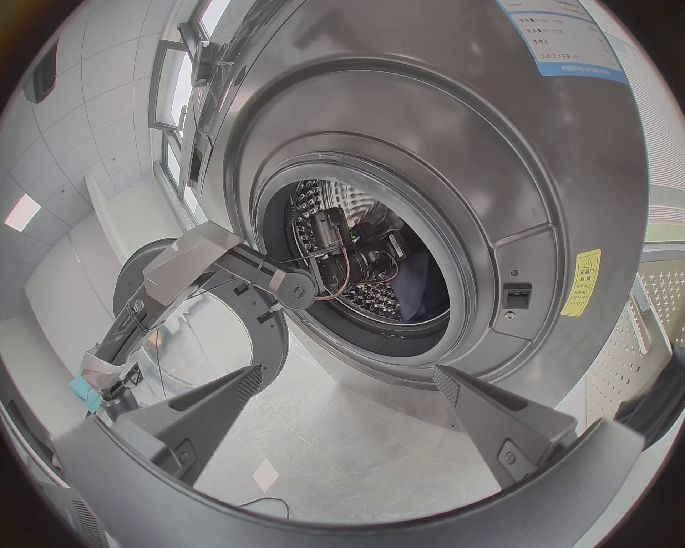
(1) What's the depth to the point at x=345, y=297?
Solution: In camera coordinates, the point at x=345, y=297 has a depth of 0.410m.
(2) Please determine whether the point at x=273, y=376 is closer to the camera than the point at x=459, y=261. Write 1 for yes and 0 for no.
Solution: 0
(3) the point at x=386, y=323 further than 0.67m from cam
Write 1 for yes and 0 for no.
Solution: 0
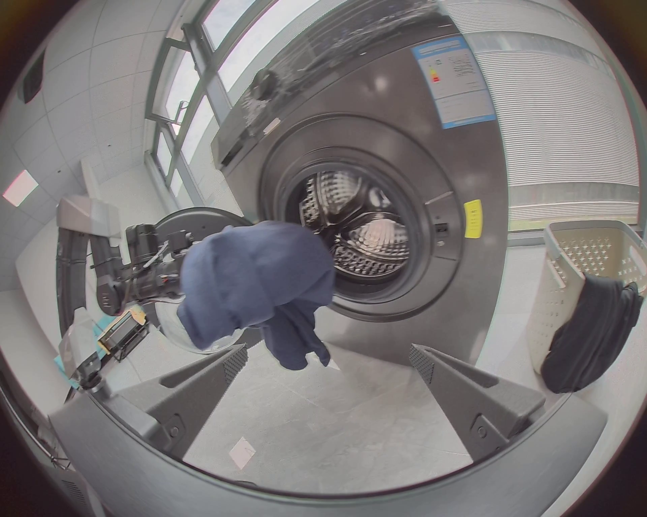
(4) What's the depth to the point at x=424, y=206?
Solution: In camera coordinates, the point at x=424, y=206 has a depth of 0.224m.
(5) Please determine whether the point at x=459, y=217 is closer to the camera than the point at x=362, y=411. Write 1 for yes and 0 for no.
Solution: 1
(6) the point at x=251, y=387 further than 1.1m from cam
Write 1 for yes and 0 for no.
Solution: 0
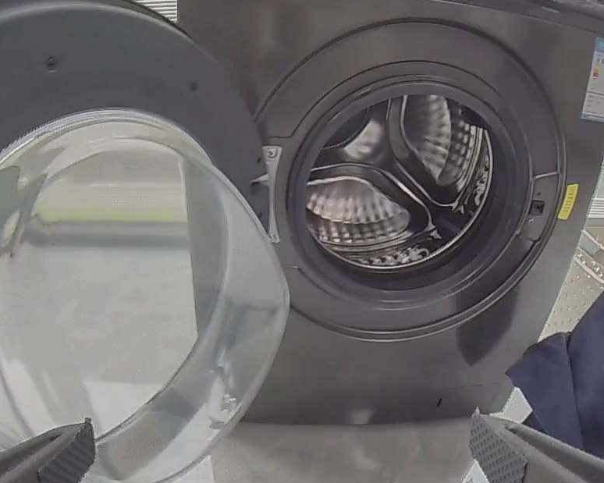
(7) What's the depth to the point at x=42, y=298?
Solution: In camera coordinates, the point at x=42, y=298 has a depth of 0.241m.
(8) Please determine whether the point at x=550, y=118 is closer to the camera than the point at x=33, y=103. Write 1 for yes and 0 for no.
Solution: 0
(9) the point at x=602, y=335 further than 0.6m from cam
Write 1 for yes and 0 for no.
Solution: 0
